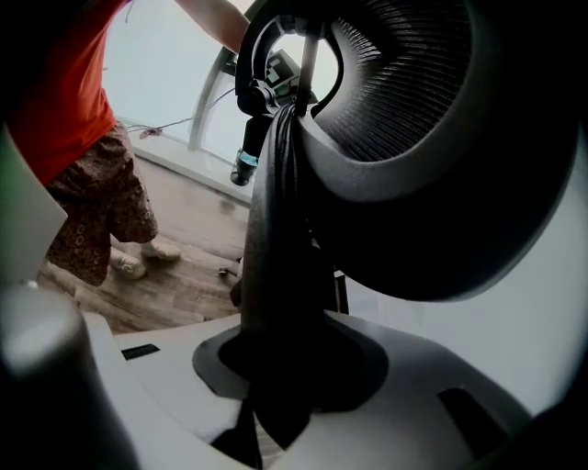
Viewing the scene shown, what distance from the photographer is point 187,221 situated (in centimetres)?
89.2

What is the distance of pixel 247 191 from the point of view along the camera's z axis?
1224 mm

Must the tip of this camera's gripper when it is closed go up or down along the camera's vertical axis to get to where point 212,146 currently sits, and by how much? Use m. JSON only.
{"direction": "up", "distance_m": 0.907}

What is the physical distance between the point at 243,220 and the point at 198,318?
0.793 meters

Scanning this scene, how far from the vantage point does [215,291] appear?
0.755m

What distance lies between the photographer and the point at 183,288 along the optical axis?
2.158 ft

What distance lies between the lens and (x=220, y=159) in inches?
46.42

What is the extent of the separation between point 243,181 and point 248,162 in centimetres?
20.5

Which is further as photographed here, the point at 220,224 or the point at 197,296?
the point at 220,224

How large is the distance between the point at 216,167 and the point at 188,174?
26.6 cm

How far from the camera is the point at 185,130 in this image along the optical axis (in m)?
0.904

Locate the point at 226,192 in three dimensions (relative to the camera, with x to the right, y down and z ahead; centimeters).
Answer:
(-63.3, -39.6, 118.6)

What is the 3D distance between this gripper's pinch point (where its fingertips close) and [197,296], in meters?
0.866

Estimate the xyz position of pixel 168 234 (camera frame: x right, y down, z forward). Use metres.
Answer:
(-0.884, -0.002, 0.778)

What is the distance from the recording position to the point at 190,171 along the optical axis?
1002mm

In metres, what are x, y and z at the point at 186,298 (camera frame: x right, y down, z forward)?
(-0.622, 0.370, 0.642)

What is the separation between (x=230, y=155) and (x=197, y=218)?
70.9 centimetres

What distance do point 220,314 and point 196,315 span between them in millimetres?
145

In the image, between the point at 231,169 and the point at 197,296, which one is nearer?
the point at 197,296

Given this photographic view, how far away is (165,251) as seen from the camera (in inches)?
27.71

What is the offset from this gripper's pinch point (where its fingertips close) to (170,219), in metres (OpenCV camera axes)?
(-0.914, -0.165, 0.719)

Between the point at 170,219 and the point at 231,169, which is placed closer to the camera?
the point at 170,219

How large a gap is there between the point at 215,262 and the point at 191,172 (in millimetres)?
857

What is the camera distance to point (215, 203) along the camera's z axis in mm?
1081
